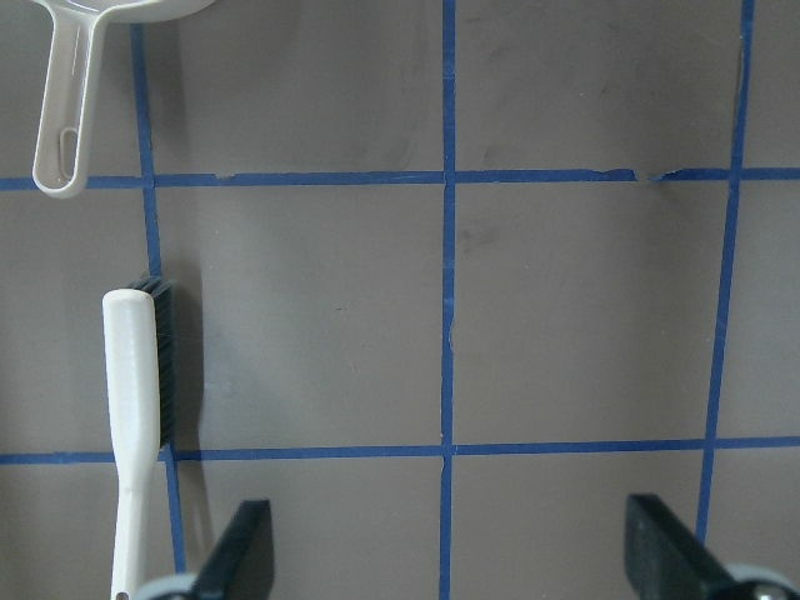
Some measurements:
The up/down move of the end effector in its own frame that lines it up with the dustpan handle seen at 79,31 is 222 mm up.
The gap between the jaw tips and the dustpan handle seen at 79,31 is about 418 mm.
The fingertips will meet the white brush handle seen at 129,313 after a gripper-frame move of 216 mm to the left, 23 mm up and 274 mm forward.
